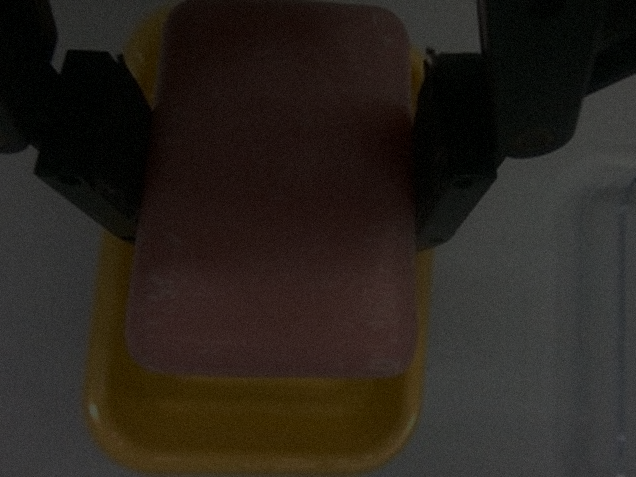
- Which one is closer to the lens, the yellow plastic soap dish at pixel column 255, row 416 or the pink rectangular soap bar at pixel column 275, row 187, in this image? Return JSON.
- {"estimate": "pink rectangular soap bar"}
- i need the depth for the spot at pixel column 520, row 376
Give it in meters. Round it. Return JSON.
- {"estimate_m": 0.17}
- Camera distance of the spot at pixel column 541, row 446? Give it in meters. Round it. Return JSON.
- {"estimate_m": 0.17}
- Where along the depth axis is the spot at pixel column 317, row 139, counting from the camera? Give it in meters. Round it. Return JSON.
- {"estimate_m": 0.08}
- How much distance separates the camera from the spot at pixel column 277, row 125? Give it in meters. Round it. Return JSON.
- {"estimate_m": 0.08}
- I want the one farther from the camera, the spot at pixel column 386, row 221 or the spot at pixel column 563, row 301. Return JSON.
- {"estimate": "spot at pixel column 563, row 301"}
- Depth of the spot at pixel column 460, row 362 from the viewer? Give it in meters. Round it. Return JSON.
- {"estimate_m": 0.16}
